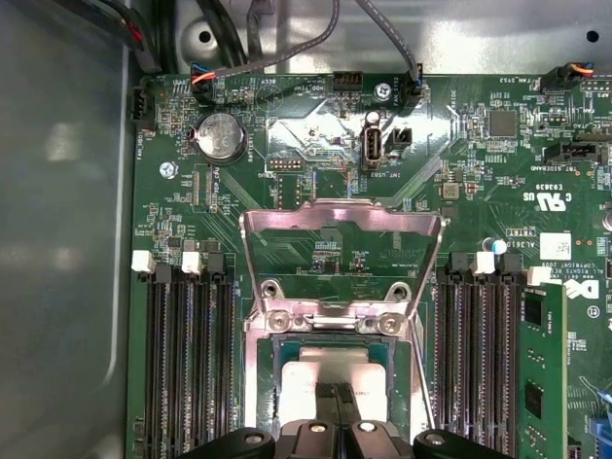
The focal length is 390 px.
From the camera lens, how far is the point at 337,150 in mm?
168

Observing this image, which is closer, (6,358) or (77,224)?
(6,358)

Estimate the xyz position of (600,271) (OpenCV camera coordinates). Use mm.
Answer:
(125, 18, 160)

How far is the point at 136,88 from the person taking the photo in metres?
0.163

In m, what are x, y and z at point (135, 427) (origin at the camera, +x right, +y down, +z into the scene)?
(-0.074, 0.086, 0.165)

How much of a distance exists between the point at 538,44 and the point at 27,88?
208 mm

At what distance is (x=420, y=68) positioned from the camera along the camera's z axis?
5.95 inches

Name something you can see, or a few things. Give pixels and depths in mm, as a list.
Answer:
- motherboard [316, 131]: 169 mm
- cpu [302, 384]: 156 mm

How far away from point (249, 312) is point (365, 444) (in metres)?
0.082

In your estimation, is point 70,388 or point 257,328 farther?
point 257,328

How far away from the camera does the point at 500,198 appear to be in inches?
6.46

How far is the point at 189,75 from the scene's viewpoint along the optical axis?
0.173 metres

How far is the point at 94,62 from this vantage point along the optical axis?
0.481 feet

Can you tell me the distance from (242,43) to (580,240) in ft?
0.587

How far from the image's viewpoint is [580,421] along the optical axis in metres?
0.158

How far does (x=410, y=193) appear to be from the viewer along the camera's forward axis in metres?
0.166

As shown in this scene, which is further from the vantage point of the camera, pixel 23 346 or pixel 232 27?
pixel 232 27

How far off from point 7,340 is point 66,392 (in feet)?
0.121
